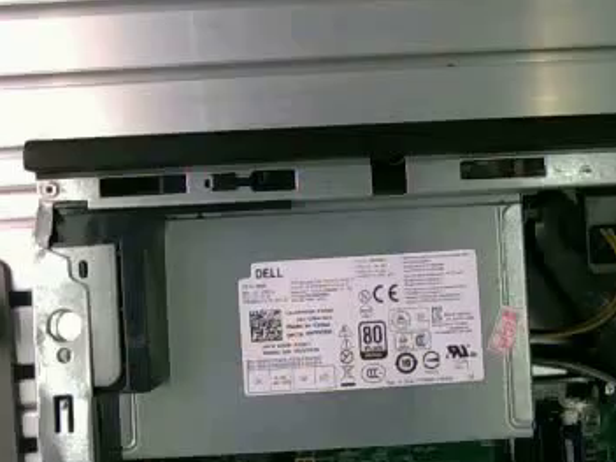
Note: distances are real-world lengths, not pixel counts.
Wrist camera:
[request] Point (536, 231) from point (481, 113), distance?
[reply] The distance is about 7.1 cm.
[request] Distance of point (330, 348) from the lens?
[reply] 22.3 cm or so.
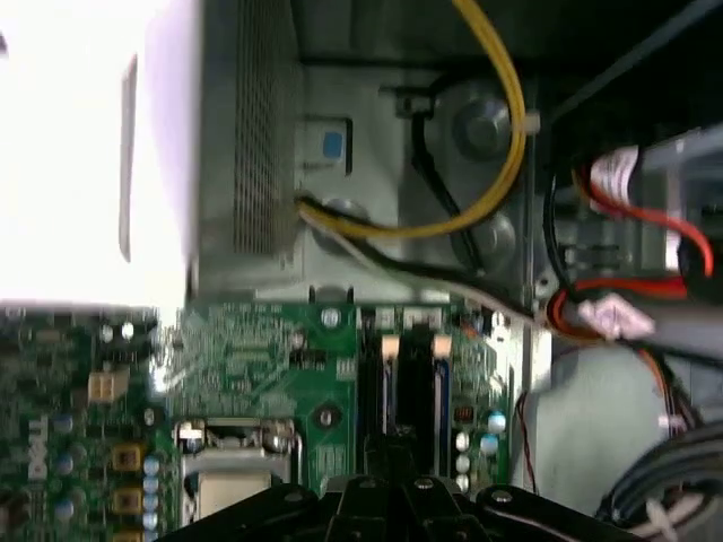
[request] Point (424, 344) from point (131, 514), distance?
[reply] The distance is about 14.2 cm.
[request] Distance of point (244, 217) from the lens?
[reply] 7.9 cm or so.
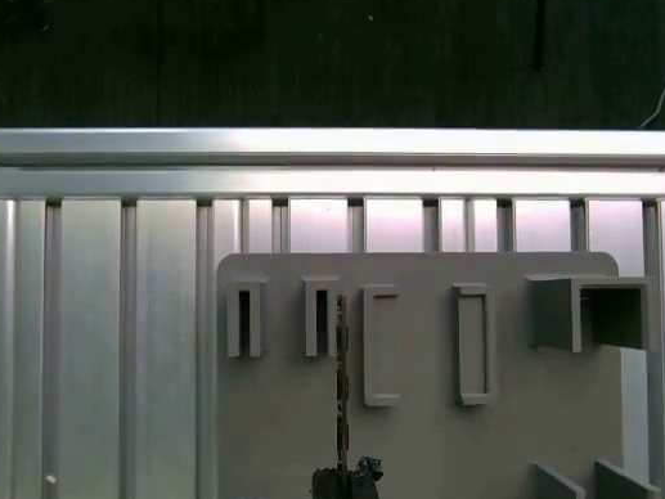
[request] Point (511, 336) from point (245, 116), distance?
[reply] The distance is about 95.1 cm.
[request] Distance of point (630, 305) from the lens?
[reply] 23.8 cm or so.
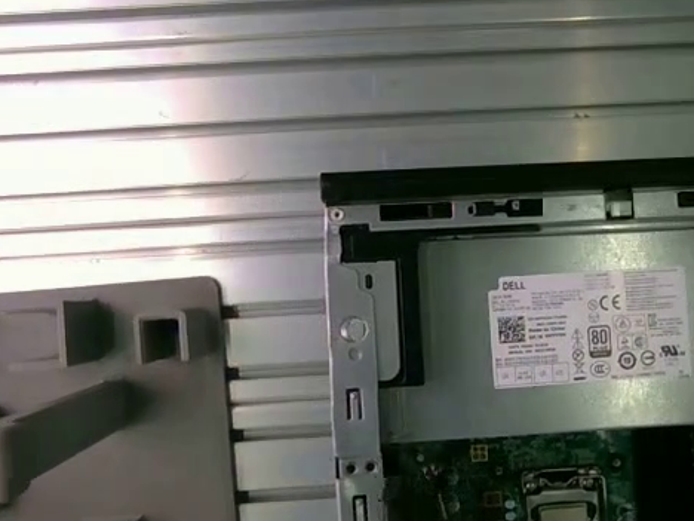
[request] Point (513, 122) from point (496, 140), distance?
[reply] The distance is about 1.7 cm.
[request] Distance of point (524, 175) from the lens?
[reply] 21.3 cm or so.
